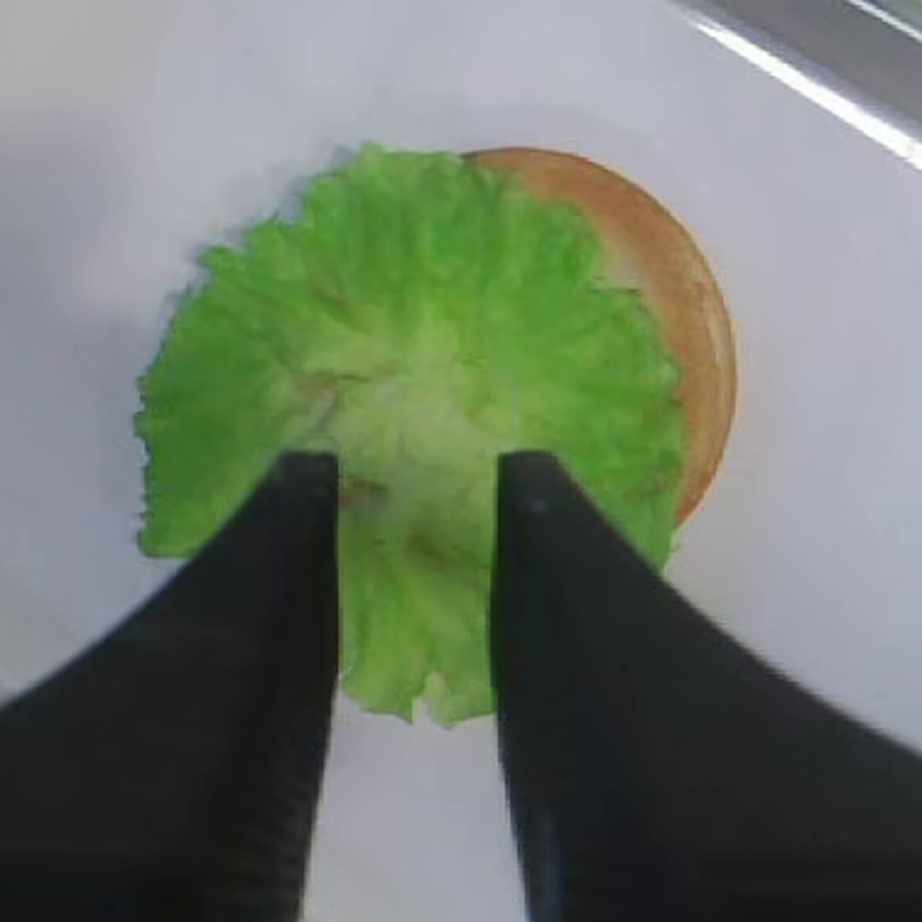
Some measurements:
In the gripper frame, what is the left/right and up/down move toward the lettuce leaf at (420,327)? right 0.2 centimetres, then down 3.2 centimetres
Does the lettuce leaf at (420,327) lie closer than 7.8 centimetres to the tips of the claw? no
